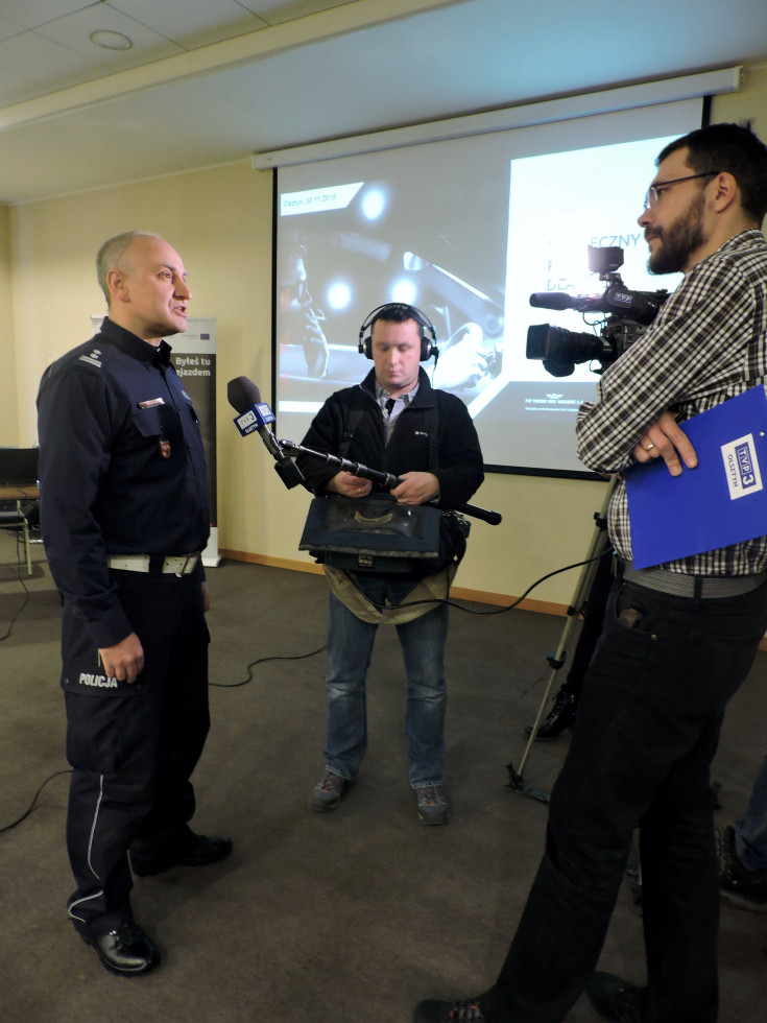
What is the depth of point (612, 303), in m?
1.342
